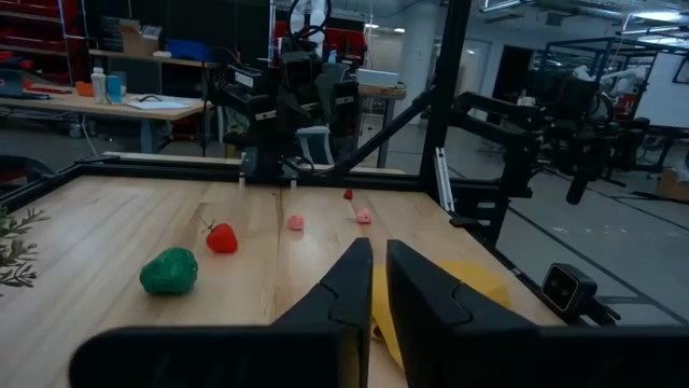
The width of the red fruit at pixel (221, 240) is 3.7 centimetres.
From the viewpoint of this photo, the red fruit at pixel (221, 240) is 46.4 centimetres away.
